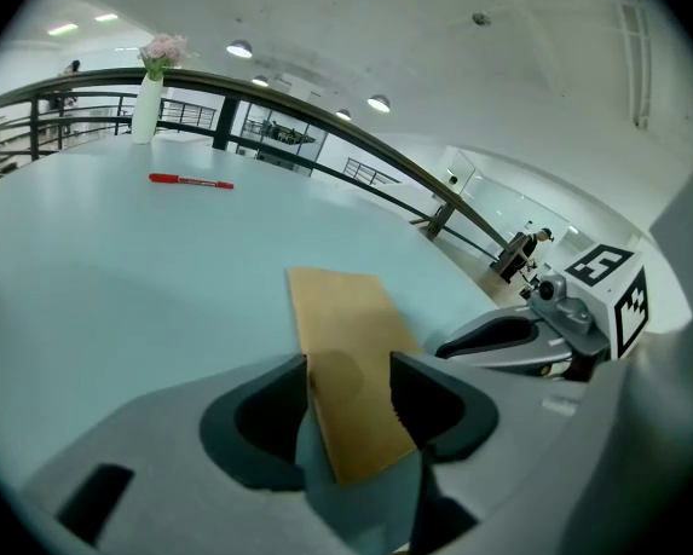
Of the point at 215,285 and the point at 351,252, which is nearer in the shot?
the point at 215,285

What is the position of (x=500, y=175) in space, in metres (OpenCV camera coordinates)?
(3.675, -2.380, 3.196)

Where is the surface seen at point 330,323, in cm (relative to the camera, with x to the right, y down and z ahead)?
(-1.2, 3.4, 13.3)

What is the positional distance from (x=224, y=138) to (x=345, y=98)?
6.118 m

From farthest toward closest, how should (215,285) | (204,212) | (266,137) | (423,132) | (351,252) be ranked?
(266,137)
(423,132)
(351,252)
(204,212)
(215,285)

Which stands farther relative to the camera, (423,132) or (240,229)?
(423,132)

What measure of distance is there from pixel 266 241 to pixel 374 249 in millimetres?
200

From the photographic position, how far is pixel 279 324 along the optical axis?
0.446 feet

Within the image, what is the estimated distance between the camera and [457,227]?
13.403ft

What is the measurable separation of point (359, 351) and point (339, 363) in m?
0.018

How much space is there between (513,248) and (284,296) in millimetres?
2839

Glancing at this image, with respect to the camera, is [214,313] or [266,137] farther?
[266,137]

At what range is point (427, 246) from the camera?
0.591m

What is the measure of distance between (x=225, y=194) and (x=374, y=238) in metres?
0.299

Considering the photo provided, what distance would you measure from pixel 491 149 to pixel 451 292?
3414 mm

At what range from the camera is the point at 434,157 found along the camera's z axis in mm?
3355

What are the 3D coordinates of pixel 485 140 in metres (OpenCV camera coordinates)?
(2.322, -2.243, 2.112)

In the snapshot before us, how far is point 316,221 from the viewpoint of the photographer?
32.0 cm

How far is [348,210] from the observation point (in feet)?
1.585

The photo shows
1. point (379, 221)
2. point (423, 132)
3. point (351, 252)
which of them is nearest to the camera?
point (351, 252)

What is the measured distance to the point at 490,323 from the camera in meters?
0.152

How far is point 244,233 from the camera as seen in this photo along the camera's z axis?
0.652 ft

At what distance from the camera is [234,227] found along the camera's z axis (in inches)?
7.77
